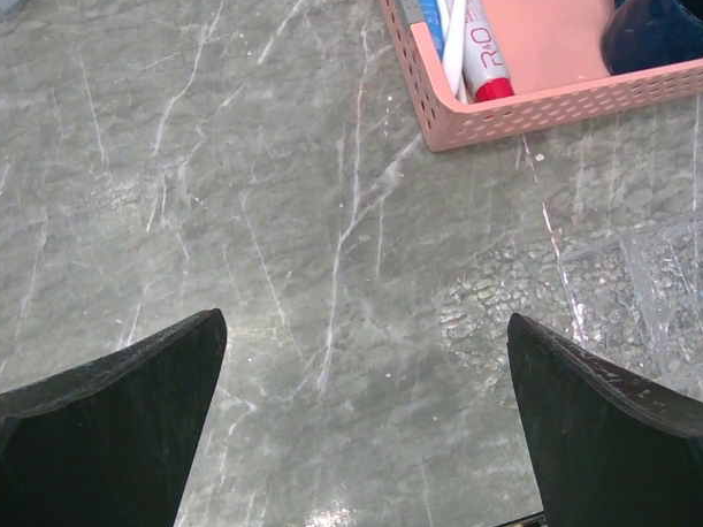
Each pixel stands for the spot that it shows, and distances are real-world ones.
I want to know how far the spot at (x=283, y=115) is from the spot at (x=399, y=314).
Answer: ~17.1 centimeters
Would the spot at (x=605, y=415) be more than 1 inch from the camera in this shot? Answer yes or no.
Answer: yes
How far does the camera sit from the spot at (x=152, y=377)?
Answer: ~10.8 centimeters
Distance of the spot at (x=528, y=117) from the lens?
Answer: ~34.6 centimeters
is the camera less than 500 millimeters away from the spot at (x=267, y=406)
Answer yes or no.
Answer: yes
